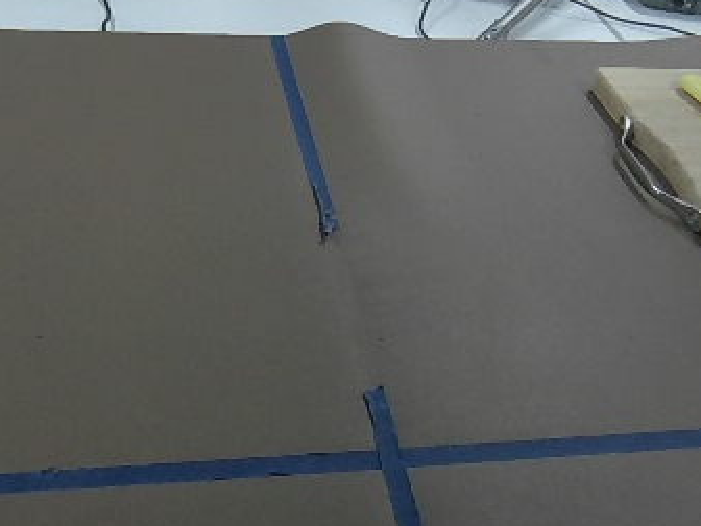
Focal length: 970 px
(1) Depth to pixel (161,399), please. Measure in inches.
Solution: Roughly 16.1 inches
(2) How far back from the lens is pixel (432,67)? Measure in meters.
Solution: Roughly 0.687 meters
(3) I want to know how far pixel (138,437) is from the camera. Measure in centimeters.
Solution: Roughly 39.2 centimeters
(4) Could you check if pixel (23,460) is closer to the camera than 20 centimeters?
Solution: No
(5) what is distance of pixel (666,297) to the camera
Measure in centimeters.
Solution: Roughly 50.3 centimeters
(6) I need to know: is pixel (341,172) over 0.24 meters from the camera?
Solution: Yes
